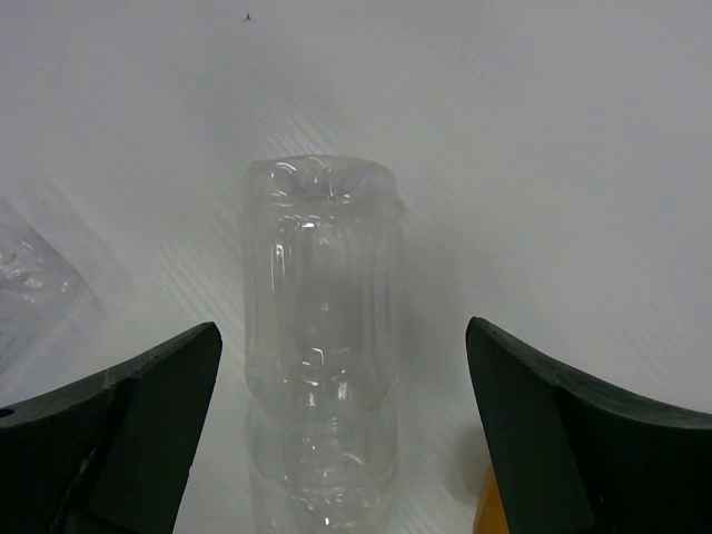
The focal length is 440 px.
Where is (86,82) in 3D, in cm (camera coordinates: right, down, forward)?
(-14.2, -9.8, 22.7)

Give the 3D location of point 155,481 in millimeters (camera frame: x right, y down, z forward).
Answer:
(-47, 49, 101)

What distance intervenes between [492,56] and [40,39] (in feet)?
0.76

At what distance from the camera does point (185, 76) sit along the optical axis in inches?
8.68

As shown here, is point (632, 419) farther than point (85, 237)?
No

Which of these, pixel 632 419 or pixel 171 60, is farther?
pixel 171 60

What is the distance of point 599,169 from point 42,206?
0.28 m

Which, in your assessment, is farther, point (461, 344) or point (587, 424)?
point (461, 344)

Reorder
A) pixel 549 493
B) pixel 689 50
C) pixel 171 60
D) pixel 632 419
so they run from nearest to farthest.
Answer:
pixel 632 419, pixel 549 493, pixel 689 50, pixel 171 60

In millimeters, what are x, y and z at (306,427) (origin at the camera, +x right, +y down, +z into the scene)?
(-25, 77, 216)

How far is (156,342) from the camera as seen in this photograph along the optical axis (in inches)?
8.80

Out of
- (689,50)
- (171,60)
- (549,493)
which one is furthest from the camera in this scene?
(171,60)

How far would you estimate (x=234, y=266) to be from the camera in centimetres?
21.8

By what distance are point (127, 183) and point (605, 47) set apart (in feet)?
0.79

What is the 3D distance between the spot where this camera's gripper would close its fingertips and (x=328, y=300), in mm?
65

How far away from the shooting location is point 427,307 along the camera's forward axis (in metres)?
0.21

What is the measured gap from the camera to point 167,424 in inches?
4.23

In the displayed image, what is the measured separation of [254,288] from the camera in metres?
0.22

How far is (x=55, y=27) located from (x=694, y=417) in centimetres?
30.5

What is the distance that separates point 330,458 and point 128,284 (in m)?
0.14

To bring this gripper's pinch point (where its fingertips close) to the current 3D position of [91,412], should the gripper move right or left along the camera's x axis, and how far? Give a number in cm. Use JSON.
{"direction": "left", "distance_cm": 4.2}

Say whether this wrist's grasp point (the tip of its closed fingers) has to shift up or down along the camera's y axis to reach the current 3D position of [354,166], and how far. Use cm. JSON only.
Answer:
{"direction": "up", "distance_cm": 6.9}

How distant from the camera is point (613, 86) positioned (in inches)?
7.79

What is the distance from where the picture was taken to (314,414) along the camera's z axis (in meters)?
0.21

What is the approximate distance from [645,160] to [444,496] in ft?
0.60

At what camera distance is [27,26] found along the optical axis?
0.755 feet

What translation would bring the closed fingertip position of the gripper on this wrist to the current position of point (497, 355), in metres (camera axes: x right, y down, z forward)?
(0.041, 0.003, -0.036)
